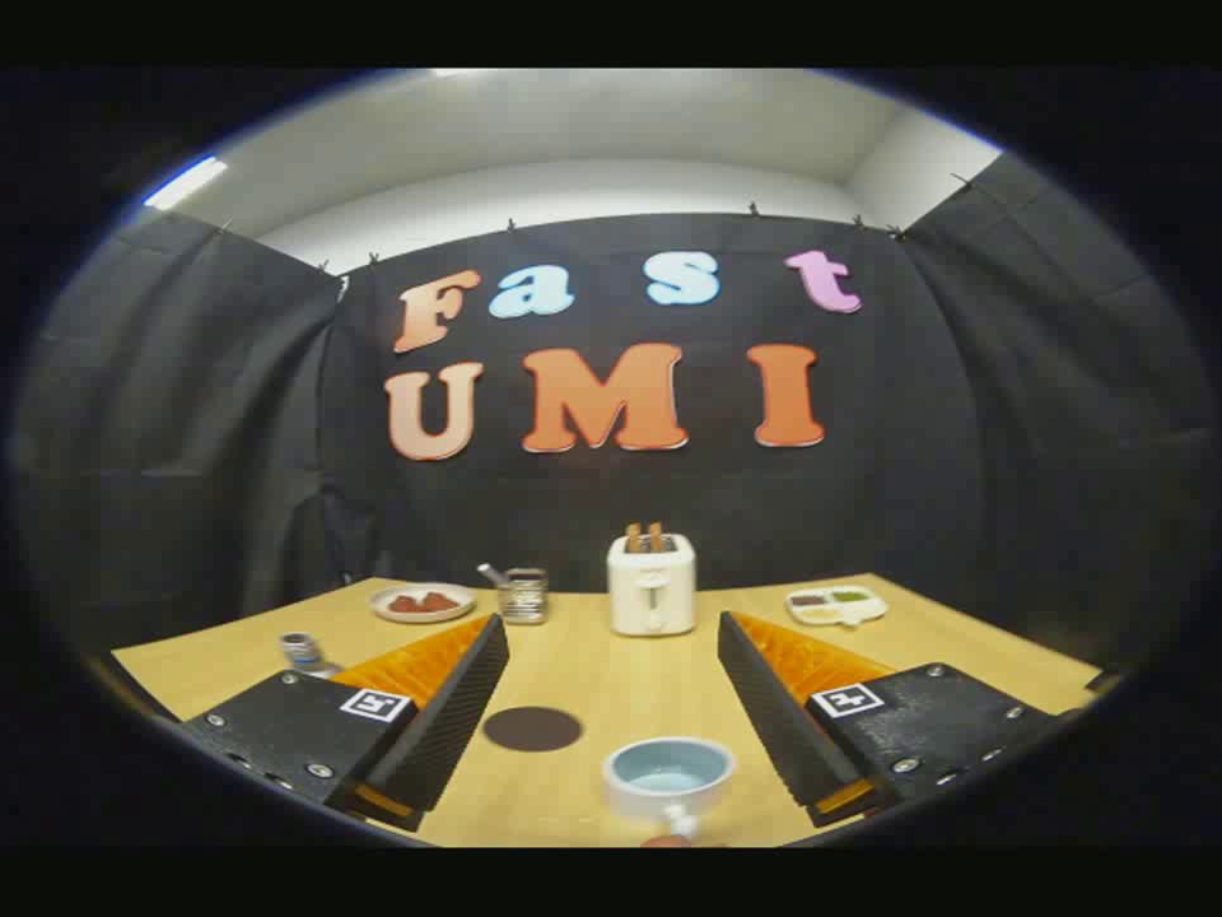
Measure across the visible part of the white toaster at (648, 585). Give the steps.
Real size ~ 12.2 cm
Edges: (609, 585), (694, 585)
Apparent size = 694 - 609 = 85 px
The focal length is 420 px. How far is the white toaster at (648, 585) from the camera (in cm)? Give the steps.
Distance from the camera = focal length * real size / apparent size = 420 * 12.2 / 85 = 60.3 cm
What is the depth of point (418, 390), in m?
0.958
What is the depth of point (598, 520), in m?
0.866
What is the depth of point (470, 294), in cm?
93.0
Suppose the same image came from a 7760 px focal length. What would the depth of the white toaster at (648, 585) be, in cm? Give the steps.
Distance from the camera = focal length * real size / apparent size = 7760 * 12.2 / 85 = 1113.8 cm
